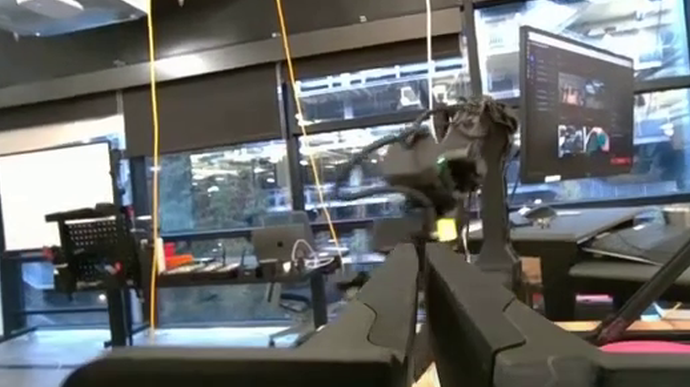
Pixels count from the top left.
What distance separates the point at (68, 240) from the camera? Roughly is fine.
2.0 m.
What's the spatial distance between the point at (81, 166) and the point at (111, 97)? Roughly is fine.
0.6 m.
Please report the distance between the lens and the point at (81, 166). Roughly is fine.
3.0 m.
